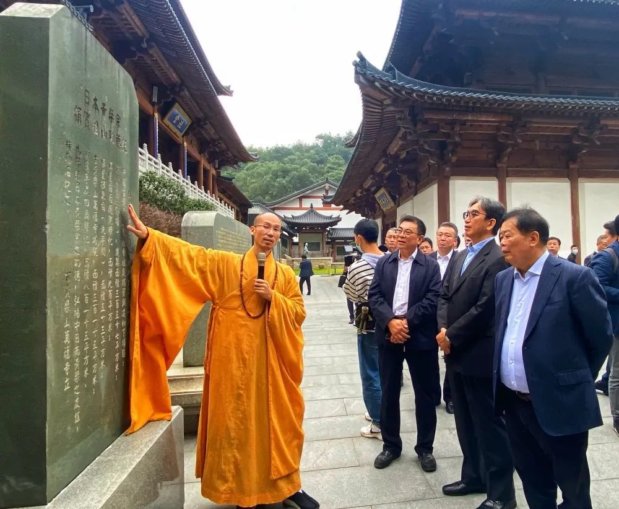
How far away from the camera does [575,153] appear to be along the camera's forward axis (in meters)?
8.19

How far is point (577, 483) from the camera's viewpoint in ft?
5.53

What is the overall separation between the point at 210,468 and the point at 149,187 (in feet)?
25.0

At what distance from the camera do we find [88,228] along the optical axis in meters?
1.61

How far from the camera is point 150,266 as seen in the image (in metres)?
1.98

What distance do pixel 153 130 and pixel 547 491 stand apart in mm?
12150

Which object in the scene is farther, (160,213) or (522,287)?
(160,213)

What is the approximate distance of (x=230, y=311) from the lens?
2.18m

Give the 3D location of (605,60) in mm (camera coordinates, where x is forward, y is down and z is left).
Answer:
(8781, -4632, -7069)

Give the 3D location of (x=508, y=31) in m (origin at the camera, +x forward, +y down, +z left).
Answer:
(8.09, -4.90, -4.38)

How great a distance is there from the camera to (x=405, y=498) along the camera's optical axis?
7.59ft

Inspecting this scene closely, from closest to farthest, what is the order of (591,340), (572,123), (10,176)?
(10,176) < (591,340) < (572,123)

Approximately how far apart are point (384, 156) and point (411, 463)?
8.64 metres

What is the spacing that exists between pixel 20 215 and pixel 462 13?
8.81 meters

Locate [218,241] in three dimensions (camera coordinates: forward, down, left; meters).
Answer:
(4.13, -0.14, 1.02)

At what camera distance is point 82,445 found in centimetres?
155

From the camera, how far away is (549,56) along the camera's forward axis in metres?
8.51

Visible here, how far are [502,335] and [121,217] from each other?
6.88 ft

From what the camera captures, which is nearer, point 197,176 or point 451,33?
point 451,33

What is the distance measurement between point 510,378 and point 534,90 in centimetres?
926

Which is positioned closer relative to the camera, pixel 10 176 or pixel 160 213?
pixel 10 176

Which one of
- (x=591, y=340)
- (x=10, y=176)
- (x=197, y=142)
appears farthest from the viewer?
(x=197, y=142)

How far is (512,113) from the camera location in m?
7.27
